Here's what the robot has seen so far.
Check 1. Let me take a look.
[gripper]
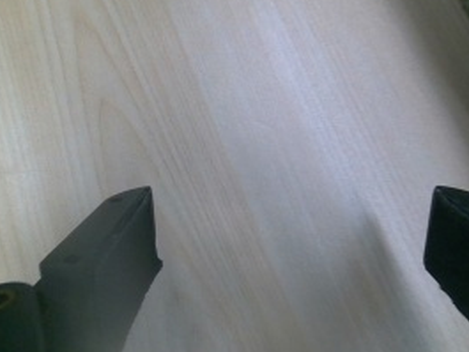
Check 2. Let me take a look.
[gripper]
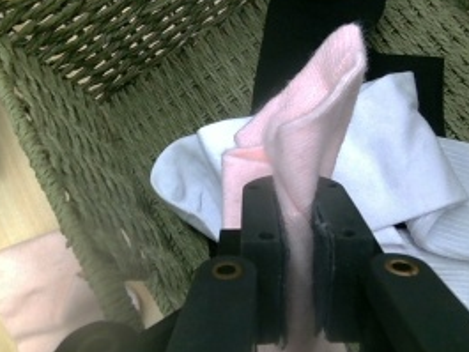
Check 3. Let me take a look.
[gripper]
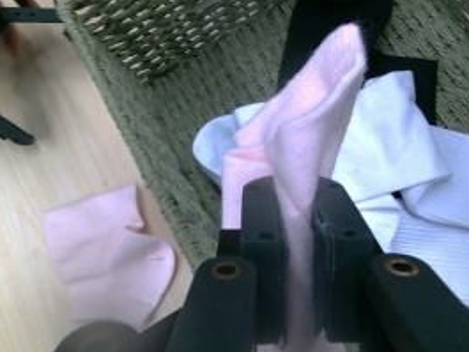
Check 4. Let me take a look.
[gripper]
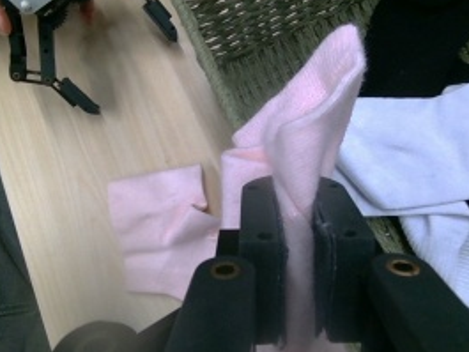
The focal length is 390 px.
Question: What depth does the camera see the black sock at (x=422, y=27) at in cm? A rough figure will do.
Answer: 30 cm

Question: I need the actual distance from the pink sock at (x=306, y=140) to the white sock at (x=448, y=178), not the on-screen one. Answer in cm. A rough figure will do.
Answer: 20 cm

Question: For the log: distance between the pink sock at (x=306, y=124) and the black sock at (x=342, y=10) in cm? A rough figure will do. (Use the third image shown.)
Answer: 25 cm

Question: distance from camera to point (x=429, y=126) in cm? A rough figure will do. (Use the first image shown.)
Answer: 14 cm

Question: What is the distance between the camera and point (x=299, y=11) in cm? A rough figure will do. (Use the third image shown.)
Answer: 32 cm

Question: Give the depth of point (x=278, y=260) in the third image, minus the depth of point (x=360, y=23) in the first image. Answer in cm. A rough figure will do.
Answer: -7 cm

